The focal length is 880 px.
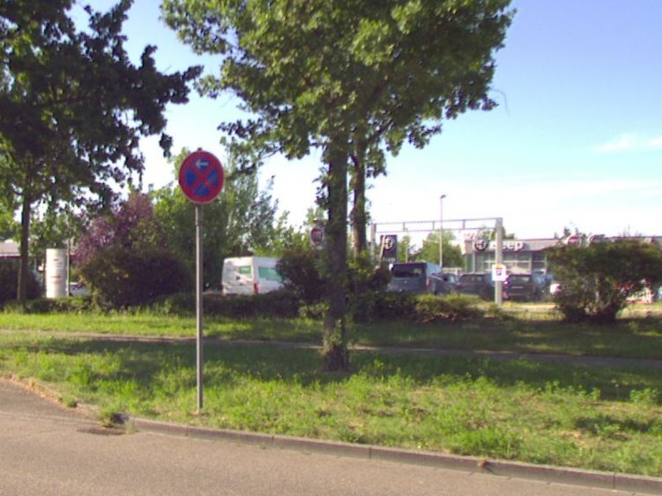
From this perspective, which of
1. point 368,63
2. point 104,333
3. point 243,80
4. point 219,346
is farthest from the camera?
point 104,333

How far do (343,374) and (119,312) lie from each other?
50.6ft

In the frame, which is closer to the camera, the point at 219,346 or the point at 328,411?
the point at 328,411

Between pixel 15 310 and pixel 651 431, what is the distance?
2283 centimetres

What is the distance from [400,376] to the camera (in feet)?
40.3

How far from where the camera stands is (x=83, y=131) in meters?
21.7

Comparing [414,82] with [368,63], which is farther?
[414,82]

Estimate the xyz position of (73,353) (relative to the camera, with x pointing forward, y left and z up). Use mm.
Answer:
(16212, 4840, -1959)

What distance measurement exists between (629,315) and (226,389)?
13.0 meters

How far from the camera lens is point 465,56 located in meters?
11.8

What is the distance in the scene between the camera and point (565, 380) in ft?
39.8

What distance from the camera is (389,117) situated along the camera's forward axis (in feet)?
41.6

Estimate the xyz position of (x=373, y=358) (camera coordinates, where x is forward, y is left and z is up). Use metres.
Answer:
(14.43, -0.61, -1.70)

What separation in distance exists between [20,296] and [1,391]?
52.1ft

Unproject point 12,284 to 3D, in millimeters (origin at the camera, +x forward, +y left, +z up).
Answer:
(29404, 11022, -1225)

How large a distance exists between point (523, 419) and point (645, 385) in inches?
123

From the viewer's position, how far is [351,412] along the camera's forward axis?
9.99m

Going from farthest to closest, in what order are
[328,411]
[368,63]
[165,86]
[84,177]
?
[84,177] → [165,86] → [368,63] → [328,411]

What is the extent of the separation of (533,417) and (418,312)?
41.3 ft

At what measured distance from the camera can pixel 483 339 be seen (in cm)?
1916

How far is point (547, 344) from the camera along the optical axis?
1846 centimetres

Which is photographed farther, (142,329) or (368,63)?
(142,329)

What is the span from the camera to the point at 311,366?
535 inches
